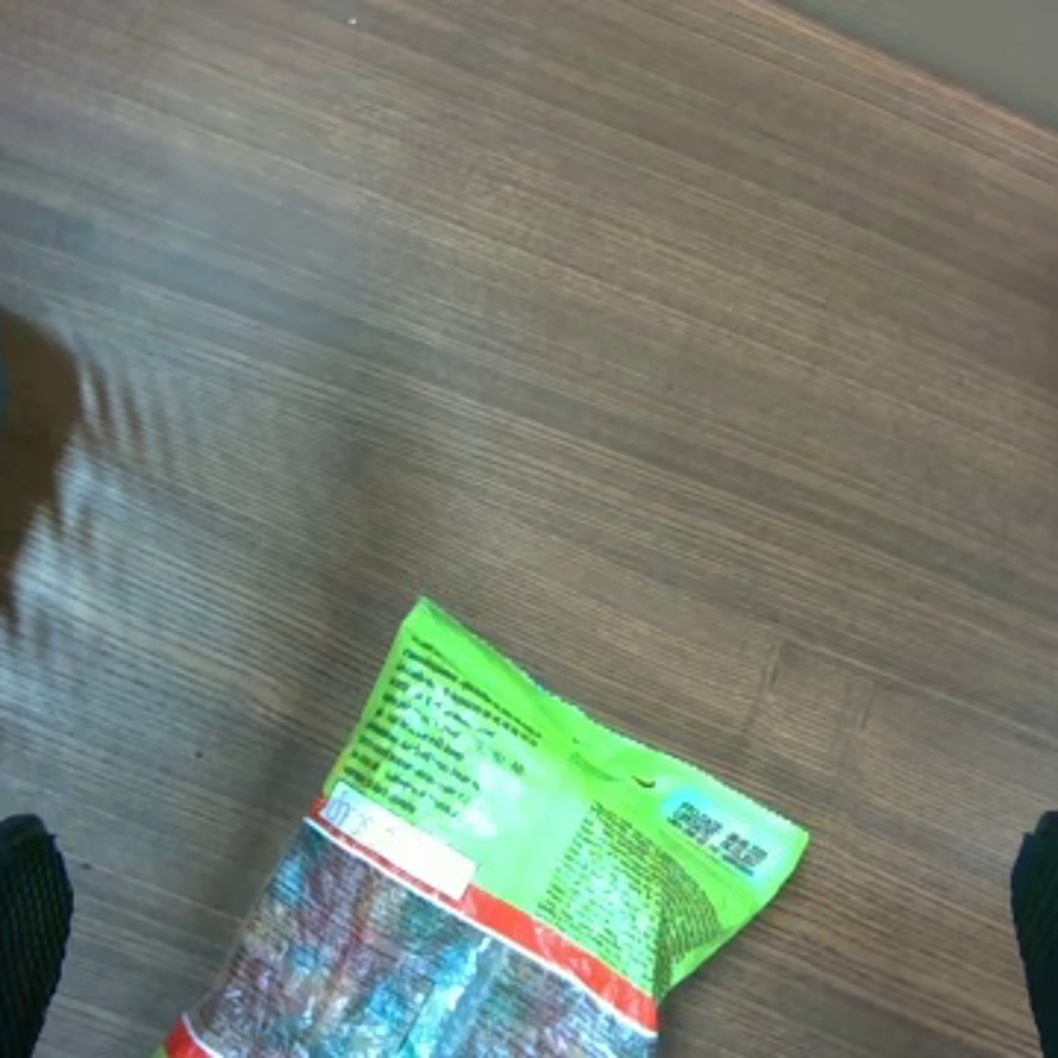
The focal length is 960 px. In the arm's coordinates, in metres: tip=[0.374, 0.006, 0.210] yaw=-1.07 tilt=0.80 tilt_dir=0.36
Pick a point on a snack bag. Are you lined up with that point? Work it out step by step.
Snack bag: at (527, 868)
Where the gripper would land, going straight down: (443, 863)
Offset right in the image ~ 0.023 m
Offset up in the image ~ -0.001 m
Image right, in the arm's axes = (cos(yaw), sin(yaw)) = (cos(-1.07), sin(-1.07)) = (0.480, -0.877)
Image up, in the arm's axes = (-sin(yaw), cos(yaw)) = (0.877, 0.480)
Move = offset right * image right + offset up * image up = 0.023 * (0.480, -0.877) + (-0.001) * (0.877, 0.480) = (0.010, -0.021) m
Goal = tip + move = (0.374, 0.006) + (0.010, -0.021) = (0.384, -0.015) m
Distance to move = sqrt(0.010**2 + (-0.021)**2) = 0.023 m
Lined up (within 0.02 m)? 0.023 >= 0.02, so no
